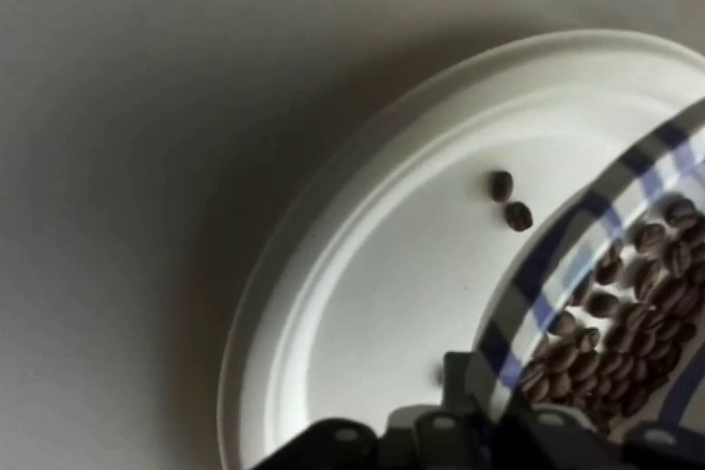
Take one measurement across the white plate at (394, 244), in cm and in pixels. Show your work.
Physical size ≈ 17.7 cm
Edges: (222, 459), (611, 31)
Size in pixels = √((611 − 222)² + (459 − 31)²) = 578 px
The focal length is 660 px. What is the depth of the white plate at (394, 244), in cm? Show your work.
Distance from the camera = focal length × physical size ÷ size in pixels = 660 × 17.7 ÷ 578 = 20.2 cm
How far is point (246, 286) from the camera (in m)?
0.194
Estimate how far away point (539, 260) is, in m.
0.130
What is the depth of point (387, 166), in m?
0.181
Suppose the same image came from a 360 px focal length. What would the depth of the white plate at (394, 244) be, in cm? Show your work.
Distance from the camera = focal length × physical size ÷ size in pixels = 360 × 17.7 ÷ 578 = 11.0 cm
